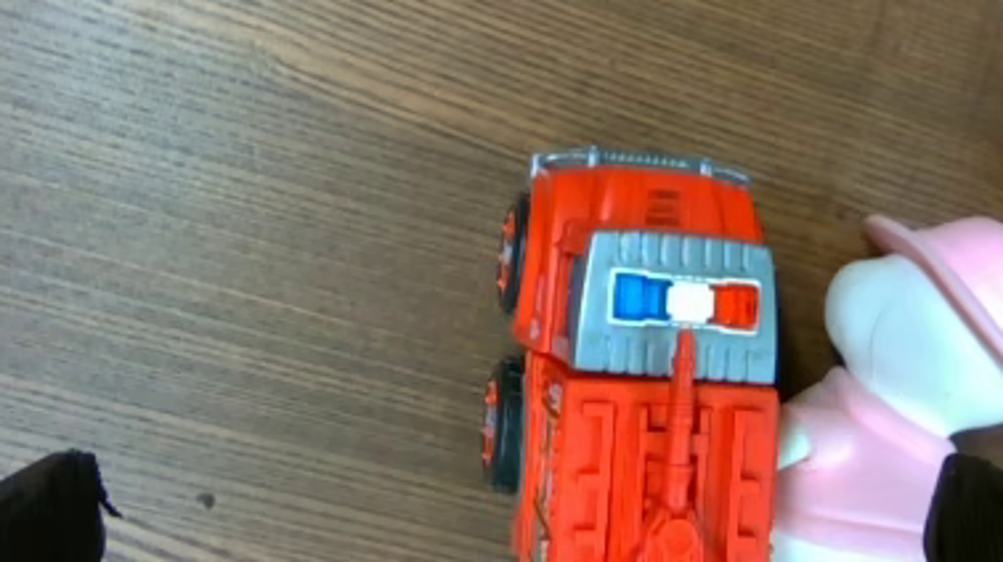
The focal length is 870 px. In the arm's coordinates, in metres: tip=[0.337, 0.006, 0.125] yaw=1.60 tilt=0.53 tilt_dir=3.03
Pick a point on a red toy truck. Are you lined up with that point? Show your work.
Red toy truck: pixel (635, 401)
Spot straight below the gripper: (476, 352)
Gap right in the image ≈ 0.029 m
Gap up in the image ≈ -0.002 m
Image right, in the arm's axes = (cos(yaw), sin(yaw)) = (cos(1.60), sin(1.60)) = (-0.029, 1.000)
Image up, in the arm's axes = (-sin(yaw), cos(yaw)) = (-1.000, -0.029)
Move = gap right × image right + gap up × image up = 0.029 × (-0.029, 1.000) + (-0.002) × (-1.000, -0.029) = (0.001, 0.029) m
Target = tip + move = (0.337, 0.006) + (0.001, 0.029) = (0.338, 0.035) m
Distance to move = √(0.001² + 0.029²) = 0.029 m
Lined up (within 0.02 m)? 0.029 ≥ 0.02, so no
